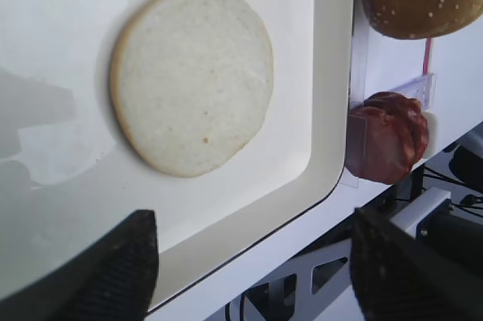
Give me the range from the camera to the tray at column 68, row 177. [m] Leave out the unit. 0.175
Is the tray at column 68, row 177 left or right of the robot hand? left
